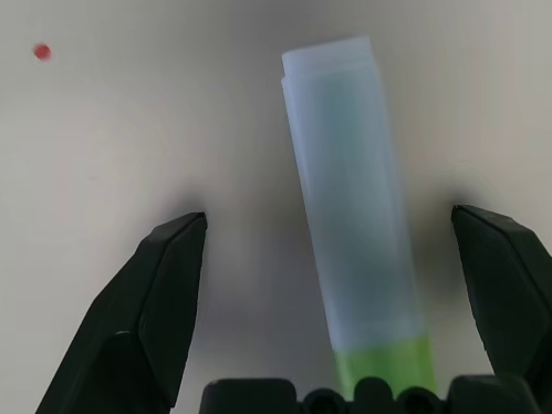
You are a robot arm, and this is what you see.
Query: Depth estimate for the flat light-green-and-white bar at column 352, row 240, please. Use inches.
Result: Its depth is about 4.5in.
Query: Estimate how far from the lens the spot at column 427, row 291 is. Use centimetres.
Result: I'd estimate 12.1cm.
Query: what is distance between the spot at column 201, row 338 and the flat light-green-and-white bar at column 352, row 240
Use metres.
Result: It's about 0.052m.
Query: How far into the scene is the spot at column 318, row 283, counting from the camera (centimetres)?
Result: Maybe 12.2cm.
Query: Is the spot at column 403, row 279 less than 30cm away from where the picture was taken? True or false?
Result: true
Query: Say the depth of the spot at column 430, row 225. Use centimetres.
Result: Roughly 11.8cm from the viewpoint.
